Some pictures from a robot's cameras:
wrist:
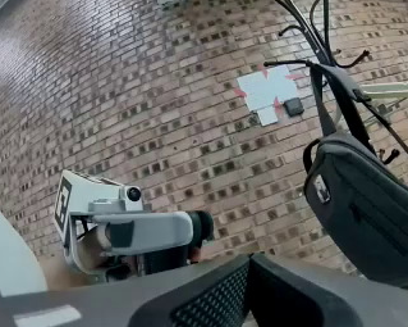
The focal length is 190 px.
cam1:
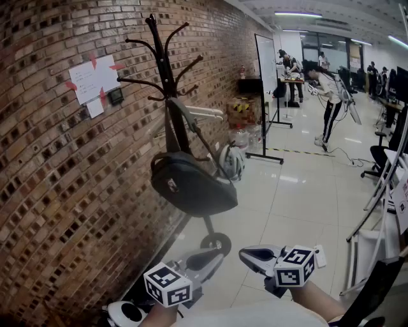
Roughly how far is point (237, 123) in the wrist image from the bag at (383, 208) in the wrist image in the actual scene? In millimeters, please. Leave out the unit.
796
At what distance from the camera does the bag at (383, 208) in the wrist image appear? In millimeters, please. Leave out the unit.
273
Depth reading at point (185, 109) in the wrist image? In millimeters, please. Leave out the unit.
1061
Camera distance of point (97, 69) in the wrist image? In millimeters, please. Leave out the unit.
1264
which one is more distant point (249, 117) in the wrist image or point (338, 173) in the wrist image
point (249, 117) in the wrist image
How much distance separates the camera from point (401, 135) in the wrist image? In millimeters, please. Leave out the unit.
748
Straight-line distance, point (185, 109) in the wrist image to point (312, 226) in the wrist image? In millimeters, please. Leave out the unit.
915
